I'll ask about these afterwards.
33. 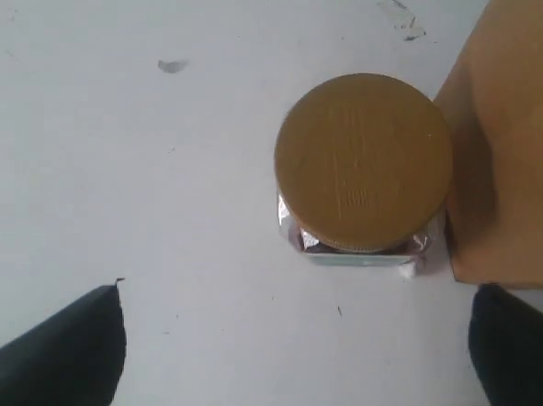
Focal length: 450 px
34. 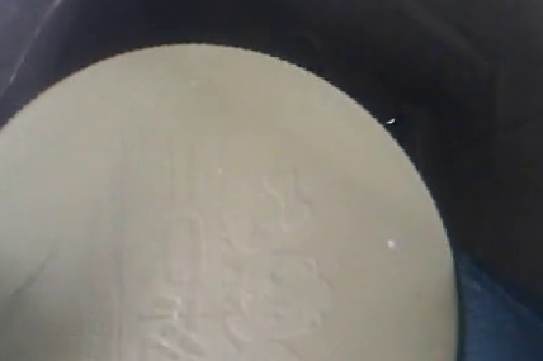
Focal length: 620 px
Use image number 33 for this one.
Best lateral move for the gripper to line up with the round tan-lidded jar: right.
